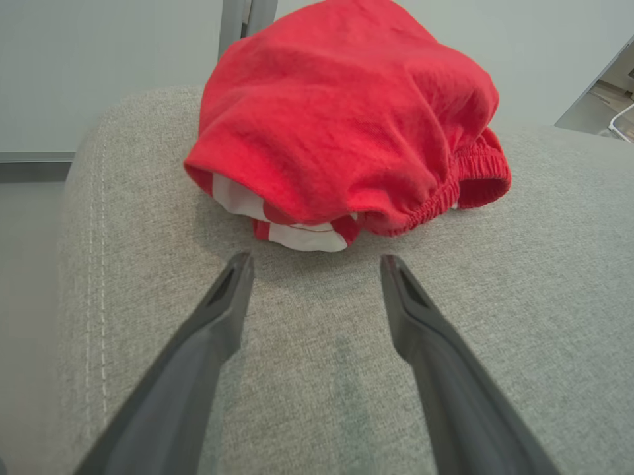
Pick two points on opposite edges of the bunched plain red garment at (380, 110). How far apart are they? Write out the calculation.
Physical size: about 13.8 cm
Edges: (190, 178), (487, 73)
Size in pixels = sqrt((487 - 190)^2 + (178 - 73)^2) = 315 px
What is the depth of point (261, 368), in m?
0.129
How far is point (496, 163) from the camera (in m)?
0.175
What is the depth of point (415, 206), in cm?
12.4
